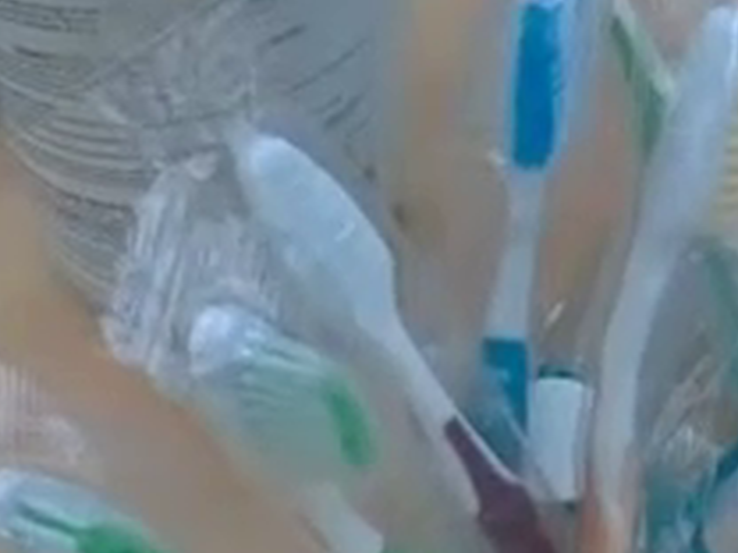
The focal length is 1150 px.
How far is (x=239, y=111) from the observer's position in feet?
0.78

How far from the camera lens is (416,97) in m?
0.36

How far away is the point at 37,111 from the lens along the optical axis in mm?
238

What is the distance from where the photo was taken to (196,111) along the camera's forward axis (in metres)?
0.23

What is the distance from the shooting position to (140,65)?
0.722 ft

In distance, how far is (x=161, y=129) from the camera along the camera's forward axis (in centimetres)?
23.8

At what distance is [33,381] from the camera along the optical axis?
313 mm

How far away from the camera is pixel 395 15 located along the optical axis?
258 mm

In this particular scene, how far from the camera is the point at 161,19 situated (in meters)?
0.21
